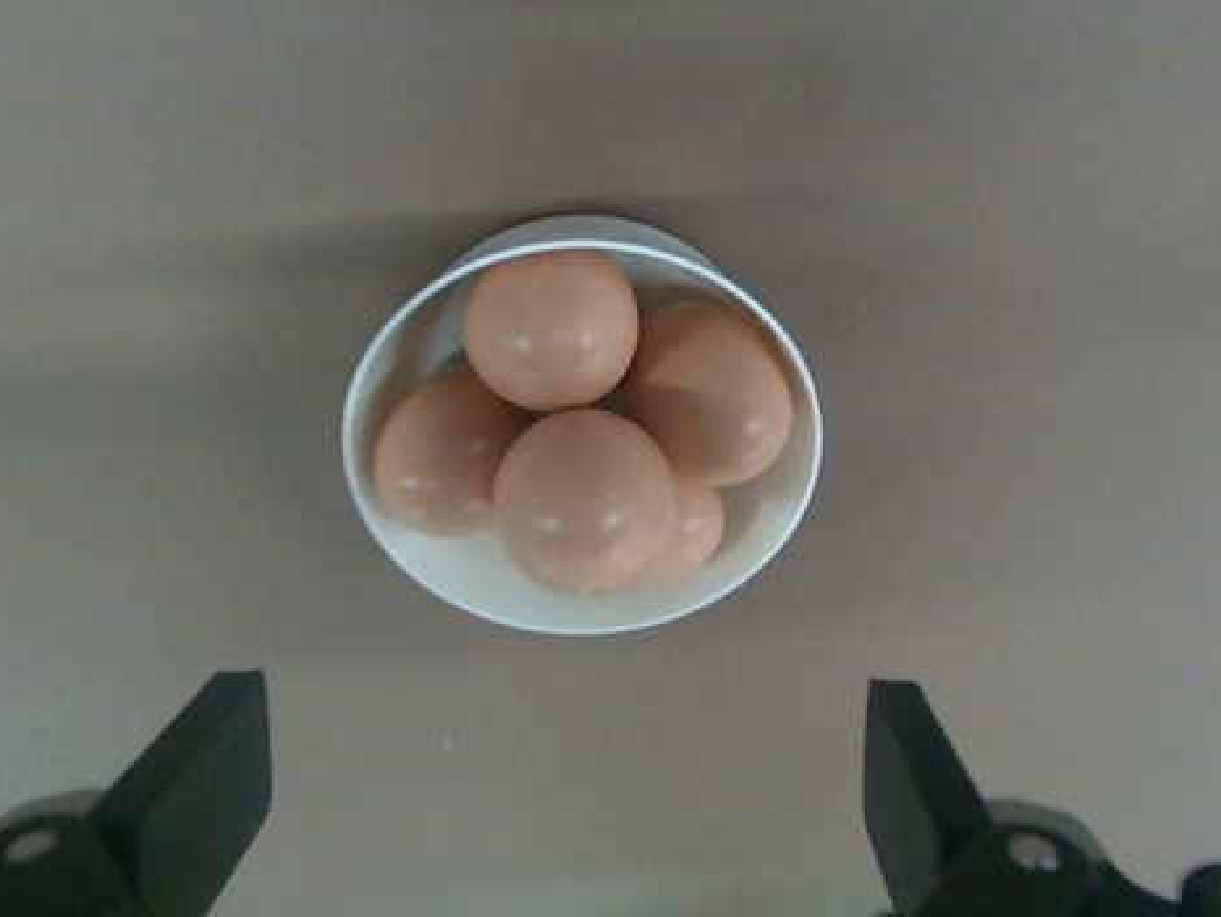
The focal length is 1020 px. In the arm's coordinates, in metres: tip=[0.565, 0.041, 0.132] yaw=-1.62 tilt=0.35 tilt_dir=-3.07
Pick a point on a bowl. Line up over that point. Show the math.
Bowl: at (470, 572)
Going straight down, the gripper lands at: (576, 466)
Offset right in the image ≈ -0.031 m
Offset up in the image ≈ -0.055 m
Image right, in the arm's axes = (cos(yaw), sin(yaw)) = (cos(-1.62), sin(-1.62)) = (-0.049, -0.999)
Image up, in the arm's axes = (-sin(yaw), cos(yaw)) = (0.999, -0.049)
Move = offset right × image right + offset up × image up = -0.031 × (-0.049, -0.999) + (-0.055) × (0.999, -0.049) = (-0.053, 0.034) m
New position = tip + move = (0.565, 0.041) + (-0.053, 0.034) = (0.512, 0.075) m
Length of the move = √((-0.053)² + 0.034²) = 0.063 m
Lined up to begin with (within 0.02 m)? 0.063 ≥ 0.02, so no
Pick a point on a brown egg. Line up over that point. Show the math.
Brown egg: at (551, 315)
Going straight down, the gripper lands at: (576, 466)
Offset right in the image ≈ -0.004 m
Offset up in the image ≈ 0.029 m
Image right, in the arm's axes = (cos(yaw), sin(yaw)) = (cos(-1.62), sin(-1.62)) = (-0.049, -0.999)
Image up, in the arm's axes = (-sin(yaw), cos(yaw)) = (0.999, -0.049)
Move = offset right × image right + offset up × image up = -0.004 × (-0.049, -0.999) + 0.029 × (0.999, -0.049) = (0.029, 0.003) m
New position = tip + move = (0.565, 0.041) + (0.029, 0.003) = (0.594, 0.044) m
Length of the move = √(0.029² + 0.003²) = 0.029 m
Lined up to begin with (within 0.02 m)? 0.029 ≥ 0.02, so no
